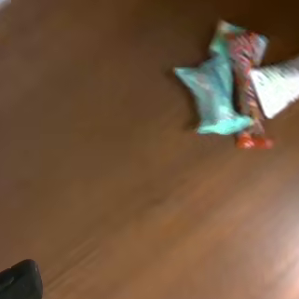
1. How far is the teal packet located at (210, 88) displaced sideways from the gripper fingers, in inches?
1.2 in right.
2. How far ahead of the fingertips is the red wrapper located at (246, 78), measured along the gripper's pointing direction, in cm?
The red wrapper located at (246, 78) is 39.9 cm ahead.
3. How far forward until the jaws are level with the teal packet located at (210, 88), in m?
0.373 m along the approach axis.
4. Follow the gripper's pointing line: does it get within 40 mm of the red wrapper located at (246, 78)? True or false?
False
